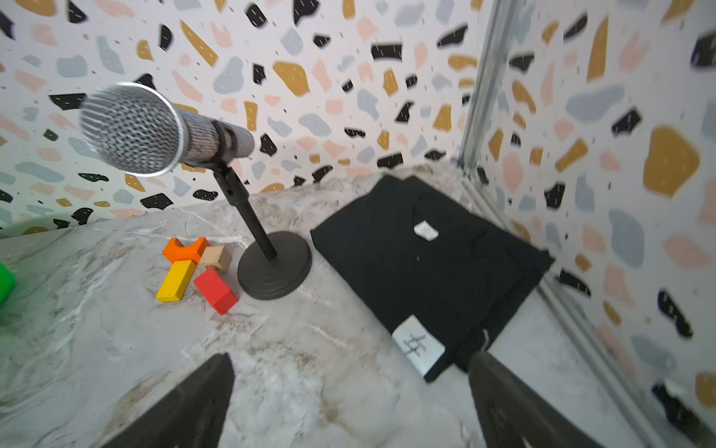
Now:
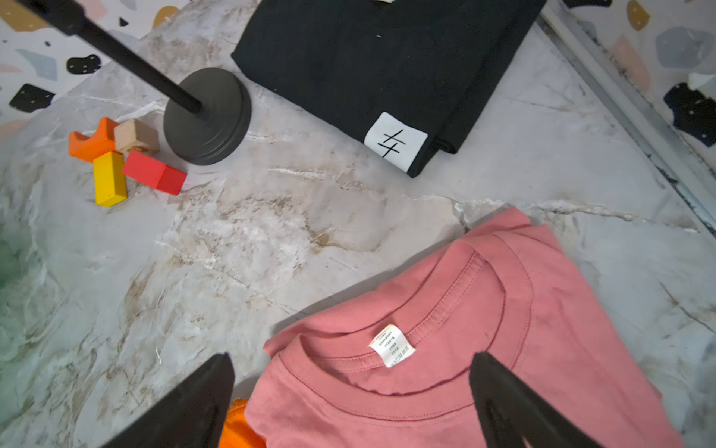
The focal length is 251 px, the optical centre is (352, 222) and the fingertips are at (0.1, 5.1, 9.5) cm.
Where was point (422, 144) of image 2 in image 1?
[439, 356]
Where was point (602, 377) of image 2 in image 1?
out of view
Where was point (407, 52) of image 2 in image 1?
[437, 278]
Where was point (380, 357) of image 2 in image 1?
out of view
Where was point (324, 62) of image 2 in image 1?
[375, 261]
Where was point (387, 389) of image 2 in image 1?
out of view
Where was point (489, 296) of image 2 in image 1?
out of view
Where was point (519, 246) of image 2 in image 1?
out of view
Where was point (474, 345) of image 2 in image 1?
out of view
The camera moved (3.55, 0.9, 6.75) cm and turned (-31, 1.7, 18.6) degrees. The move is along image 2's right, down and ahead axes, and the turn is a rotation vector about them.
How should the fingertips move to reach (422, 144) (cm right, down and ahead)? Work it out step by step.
Same point in image 1: (439, 356)
Lens distortion: small, but non-square pixels can throw off triangulation
Estimated depth ≈ 22.7 cm
Right of the camera ≈ 6.3 cm
Down from the camera ≈ -6.5 cm
Offset = (right, down, depth) - fingertips = (6.3, -6.5, 22.7) - (0.1, 5.1, 9.5) = (6.2, -11.6, 13.2) cm
Would closing now pinch that exact spot? no
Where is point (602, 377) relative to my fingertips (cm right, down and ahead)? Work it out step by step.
Same point in image 1: out of view, so can't triangulate
Estimated depth ≈ 17.4 cm
Right of the camera ≈ 17.4 cm
Down from the camera ≈ 10.1 cm
Offset = (right, down, depth) - fingertips = (17.4, 10.1, 17.4) - (0.1, 5.1, 9.5) = (17.3, 5.0, 7.9) cm
Would closing now pinch that exact spot? no
